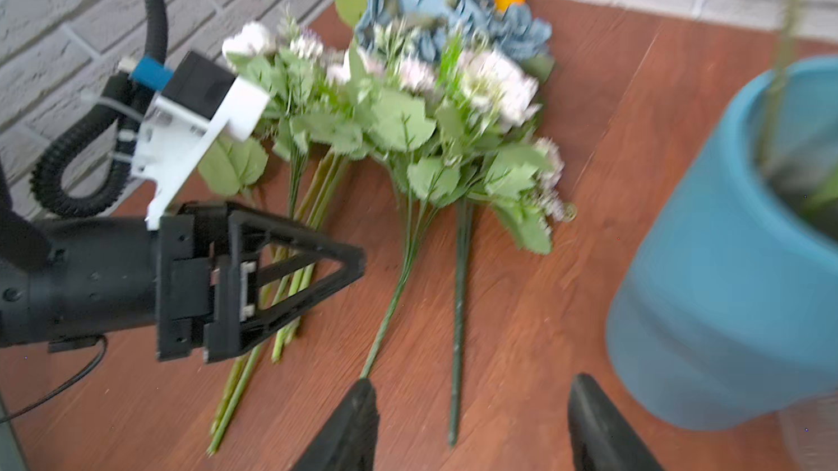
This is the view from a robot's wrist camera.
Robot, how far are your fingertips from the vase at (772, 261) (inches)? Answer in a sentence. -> The straight-line distance between the gripper tips and the vase at (772, 261) is 3 inches.
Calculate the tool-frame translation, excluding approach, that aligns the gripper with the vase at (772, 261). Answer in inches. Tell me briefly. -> You'd move 3 inches right and 1 inch up.
